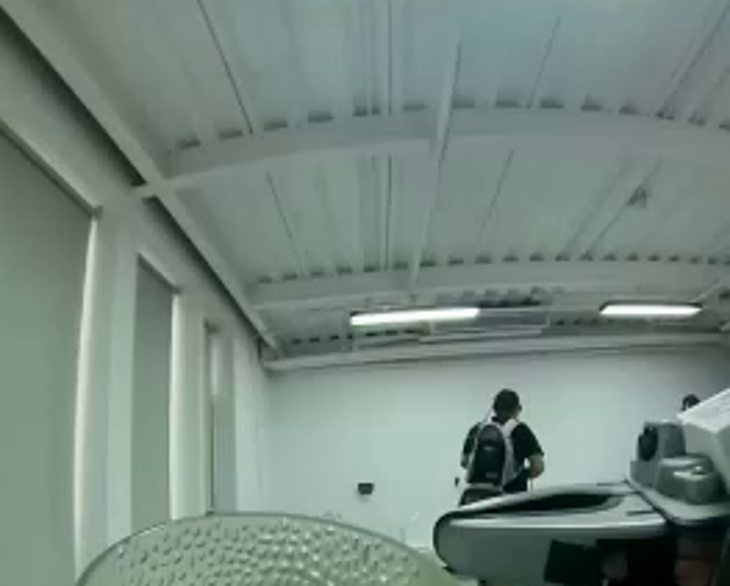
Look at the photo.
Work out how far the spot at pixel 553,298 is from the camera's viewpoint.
~469.2 cm
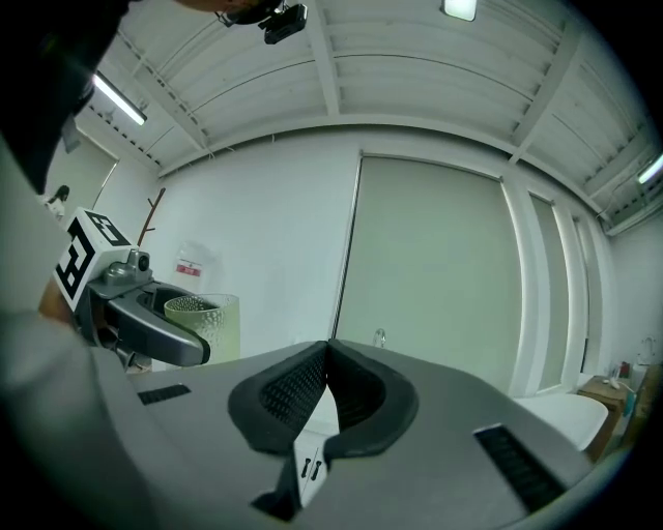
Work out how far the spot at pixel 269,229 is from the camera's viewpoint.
~112.5 cm
